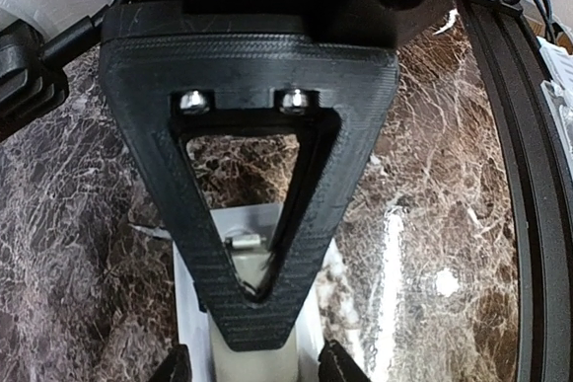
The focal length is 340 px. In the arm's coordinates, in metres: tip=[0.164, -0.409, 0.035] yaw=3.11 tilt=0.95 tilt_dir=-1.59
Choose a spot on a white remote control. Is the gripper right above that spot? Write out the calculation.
White remote control: at (255, 366)
Where the gripper would land: (257, 357)
Error right in the picture ≈ -0.001 m
Error up in the picture ≈ -0.003 m
Picture right, in the arm's axes = (cos(yaw), sin(yaw)) = (cos(3.11), sin(3.11)) = (-1.000, 0.032)
Picture up, in the arm's axes = (-sin(yaw), cos(yaw)) = (-0.032, -1.000)
Move = error right × picture right + error up × picture up = -0.001 × (-1.000, 0.032) + (-0.003) × (-0.032, -1.000) = (0.001, 0.003) m
Target = tip + move = (0.164, -0.409) + (0.001, 0.003) = (0.165, -0.406) m
Length of the move = √(0.001² + 0.003²) = 0.003 m
Lined up (within 0.02 m)? 0.003 < 0.02, so yes
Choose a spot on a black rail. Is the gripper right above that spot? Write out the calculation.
Black rail: at (524, 187)
Where the gripper would land: (257, 357)
Error right in the picture ≈ 0.146 m
Error up in the picture ≈ 0.067 m
Picture right, in the arm's axes = (cos(yaw), sin(yaw)) = (cos(3.11), sin(3.11)) = (-1.000, 0.032)
Picture up, in the arm's axes = (-sin(yaw), cos(yaw)) = (-0.032, -1.000)
Move = error right × picture right + error up × picture up = 0.146 × (-1.000, 0.032) + 0.067 × (-0.032, -1.000) = (-0.148, -0.062) m
Target = tip + move = (0.164, -0.409) + (-0.148, -0.062) = (0.016, -0.471) m
Length of the move = √((-0.148)² + (-0.062)²) = 0.160 m
Lined up (within 0.02 m)? 0.160 ≥ 0.02, so no
